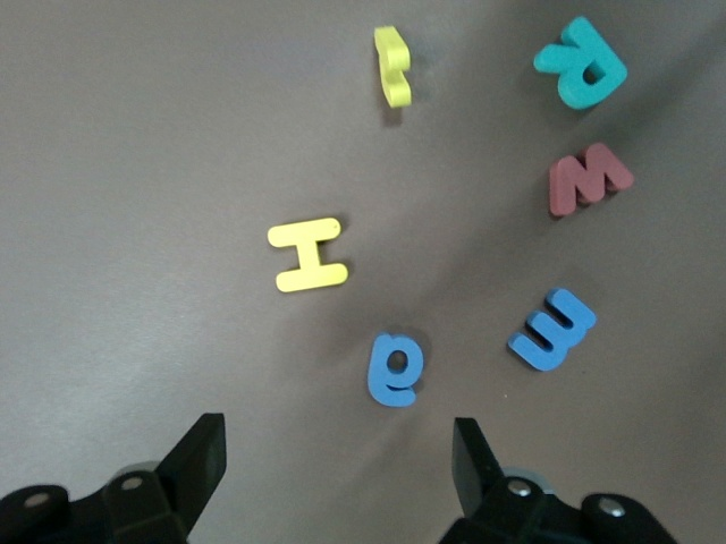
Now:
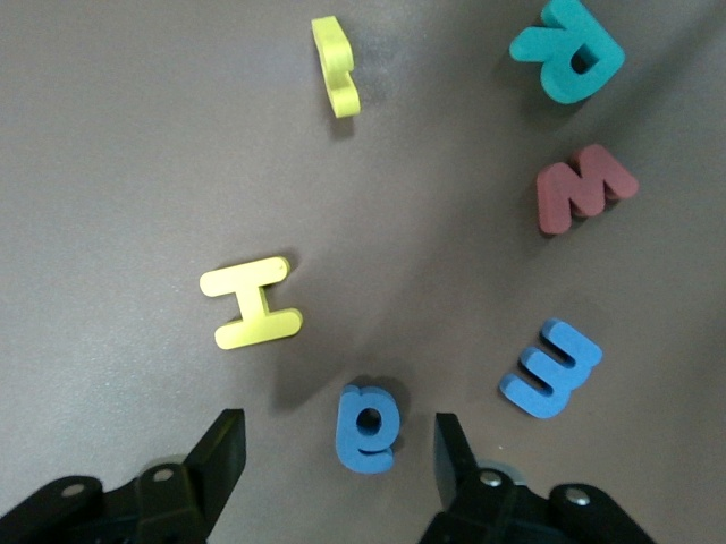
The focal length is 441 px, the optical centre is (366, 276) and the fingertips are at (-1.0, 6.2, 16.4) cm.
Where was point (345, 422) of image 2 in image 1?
[377, 360]
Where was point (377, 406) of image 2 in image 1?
[405, 349]
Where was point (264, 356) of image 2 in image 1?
[315, 300]
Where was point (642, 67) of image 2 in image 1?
[642, 82]
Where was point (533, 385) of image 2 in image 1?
[536, 342]
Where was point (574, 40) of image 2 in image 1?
[586, 57]
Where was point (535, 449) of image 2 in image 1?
[536, 399]
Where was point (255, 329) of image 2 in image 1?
[310, 277]
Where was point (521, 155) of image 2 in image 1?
[538, 149]
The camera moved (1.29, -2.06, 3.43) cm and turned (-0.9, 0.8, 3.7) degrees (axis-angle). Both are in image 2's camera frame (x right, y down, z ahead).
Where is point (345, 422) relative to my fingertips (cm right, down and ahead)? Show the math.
Same point in image 1: (377, 360)
Lens distortion: small
Without the rotation = (377, 360) rotated by (0.9, -0.8, -3.7) degrees = (376, 352)
Shift in y = 352 − 422 = -70 px
Pixels from centre = 352 − 276 = 76 px
Depth = (focal length × move down − pixels from centre × move ahead) ÷ shift = (441 × (-2.06) − 76 × 3.43) ÷ (-70) = (-908.46 − 260.68) ÷ (-70) = -1169.14 ÷ (-70) = 16.7 cm
Right of the camera = (x − centre x) × depth ÷ focal length = (345 − 366) × 16.7 ÷ 441 = -0.8 cm
Down from the camera = (y − centre y) × depth ÷ focal length = (422 − 276) × 16.7 ÷ 441 = 5.5 cm
Offset = (right, down, depth) − fingertips = (-0.8, 5.5, 16.7) − (-1.0, 6.2, 16.4) = (0.2, -0.7, 0.3) cm
Would closing now pinch that exact spot? yes
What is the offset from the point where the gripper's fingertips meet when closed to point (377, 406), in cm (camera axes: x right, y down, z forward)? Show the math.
Same point in image 1: (405, 349)
Lens distortion: small
Without the rotation = (405, 349) rotated by (0.9, -0.8, -3.7) degrees = (403, 339)
Shift in y = 339 − 406 = -67 px
Pixels from centre = 339 − 276 = 63 px
Depth = (focal length × move down − pixels from centre × move ahead) ÷ shift = (441 × (-2.06) − 63 × 3.43) ÷ (-67) = (-908.46 − 216.09) ÷ (-67) = -1124.55 ÷ (-67) = 16.8 cm
Right of the camera = (x − centre x) × depth ÷ focal length = (377 − 366) × 16.8 ÷ 441 = 0.4 cm
Down from the camera = (y − centre y) × depth ÷ focal length = (406 − 276) × 16.8 ÷ 441 = 5.0 cm
Offset = (right, down, depth) − fingertips = (0.4, 5.0, 16.8) − (-1.0, 6.2, 16.4) = (1.4, -1.2, 0.4) cm
Would closing now pinch that exact spot? maybe
